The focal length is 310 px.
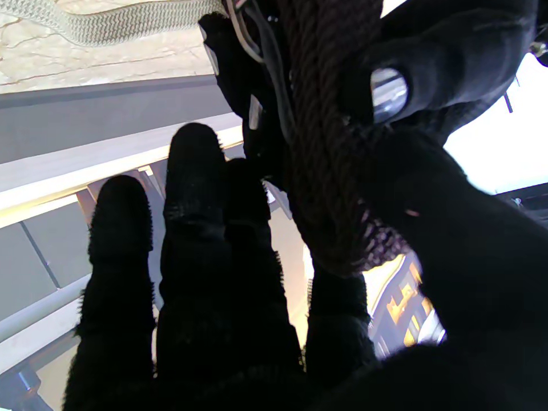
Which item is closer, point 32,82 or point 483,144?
point 32,82

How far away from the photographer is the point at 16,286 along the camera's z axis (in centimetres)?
30.0

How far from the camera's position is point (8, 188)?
32.1 centimetres

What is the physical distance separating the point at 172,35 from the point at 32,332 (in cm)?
38.9

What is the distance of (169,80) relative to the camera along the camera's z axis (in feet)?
1.78

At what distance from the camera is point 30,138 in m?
0.35

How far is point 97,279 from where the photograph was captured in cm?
9.8

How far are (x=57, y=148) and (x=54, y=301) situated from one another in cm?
18.9

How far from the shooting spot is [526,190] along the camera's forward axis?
4777 millimetres

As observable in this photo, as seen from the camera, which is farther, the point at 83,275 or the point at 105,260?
the point at 83,275

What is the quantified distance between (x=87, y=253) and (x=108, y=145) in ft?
0.51

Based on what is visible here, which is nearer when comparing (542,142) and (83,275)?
(83,275)

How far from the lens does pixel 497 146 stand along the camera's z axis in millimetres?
4003

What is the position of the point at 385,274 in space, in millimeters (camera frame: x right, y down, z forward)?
(304, 191, 886)

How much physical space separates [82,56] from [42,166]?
0.14 metres

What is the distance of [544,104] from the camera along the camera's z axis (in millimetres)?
3542

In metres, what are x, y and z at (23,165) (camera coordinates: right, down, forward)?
(-0.293, -0.047, 0.339)

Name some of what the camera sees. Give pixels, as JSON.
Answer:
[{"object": "braid", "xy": [329, 170]}]
